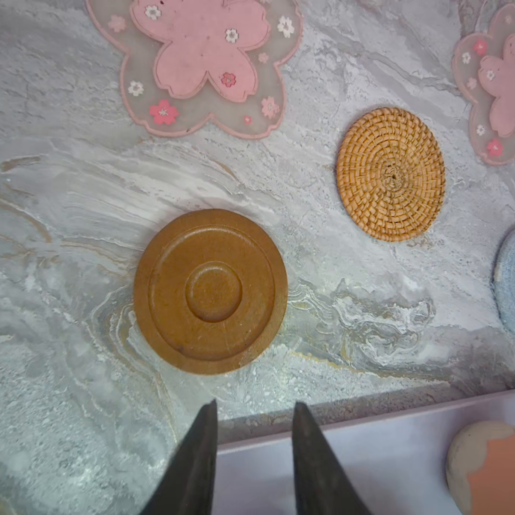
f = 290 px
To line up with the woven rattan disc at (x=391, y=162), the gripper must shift right.
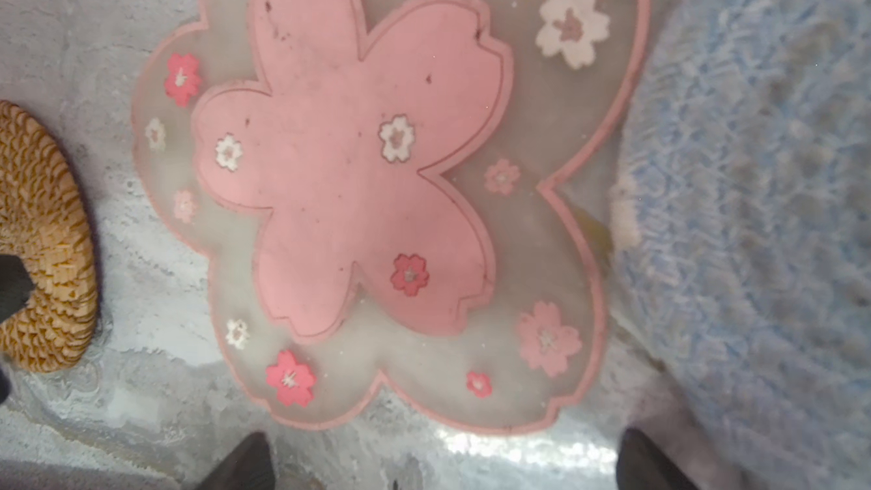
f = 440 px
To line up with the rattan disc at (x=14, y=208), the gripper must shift left.
